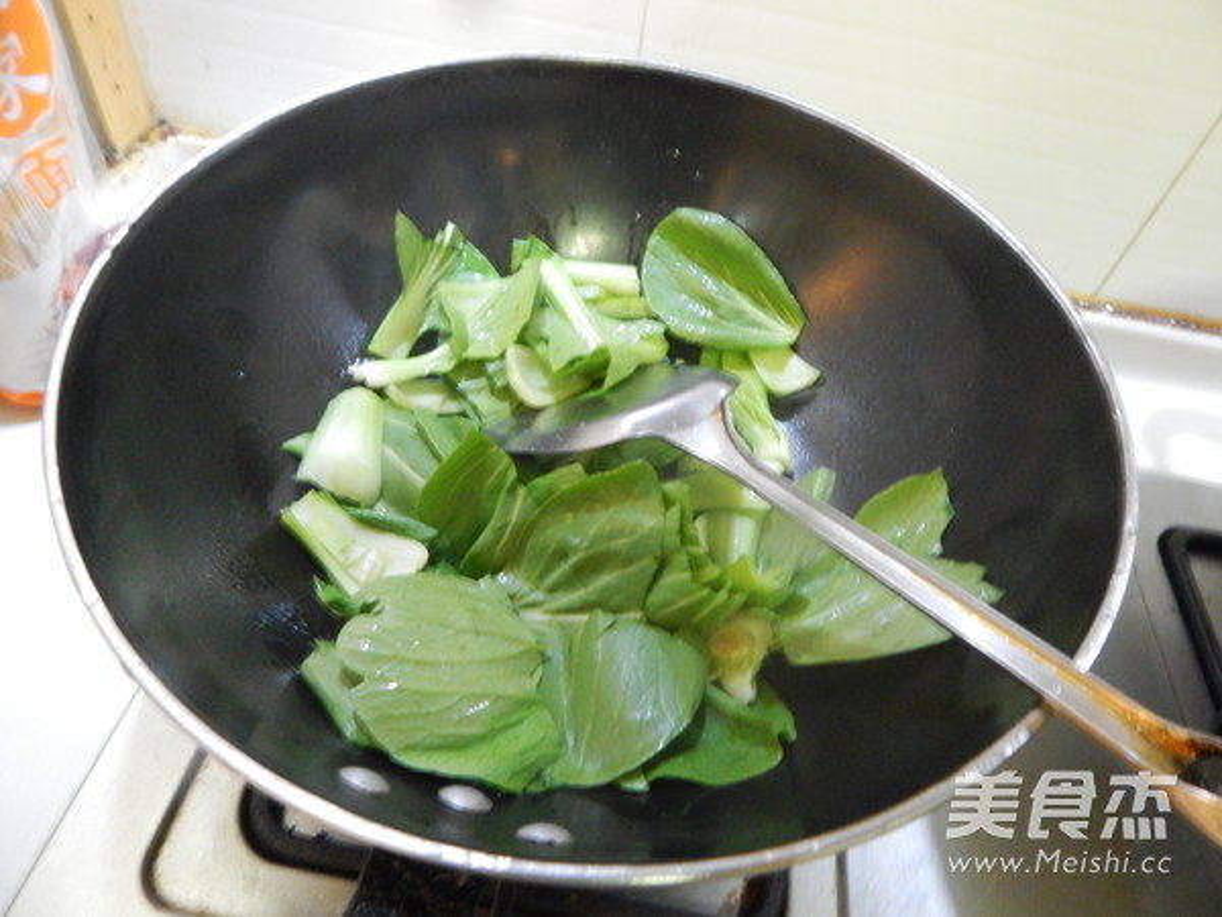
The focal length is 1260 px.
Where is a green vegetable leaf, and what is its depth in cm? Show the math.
Position in the image: (451, 681)
Opposite edges: (363, 591), (538, 771)
Apparent size = √((538 − 363)² + (771 − 591)²) = 251 px
Physical size ≈ 7.4 cm
Depth = focal length × physical size ÷ apparent size = 1260 × 7.4 ÷ 251 = 37.1 cm
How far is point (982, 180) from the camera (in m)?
0.523
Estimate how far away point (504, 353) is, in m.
0.464
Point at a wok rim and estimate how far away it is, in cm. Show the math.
Position in the image: (581, 869)
Opposite edges: (51, 494), (1127, 583)
Apparent size = √((1127 − 51)² + (583 − 494)²) = 1080 px
Physical size ≈ 27.4 cm
Depth = focal length × physical size ÷ apparent size = 1260 × 27.4 ÷ 1080 = 32.0 cm
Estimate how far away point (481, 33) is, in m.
0.506
